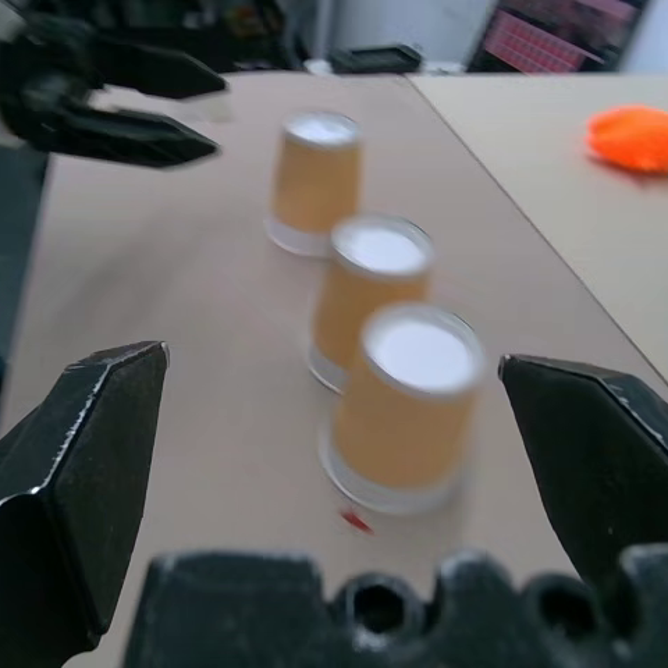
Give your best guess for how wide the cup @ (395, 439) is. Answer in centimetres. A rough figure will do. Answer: About 6 cm across.
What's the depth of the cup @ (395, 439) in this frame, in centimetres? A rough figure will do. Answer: It's about 24 cm away.
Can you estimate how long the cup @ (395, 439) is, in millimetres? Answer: I'd guess 103 mm.
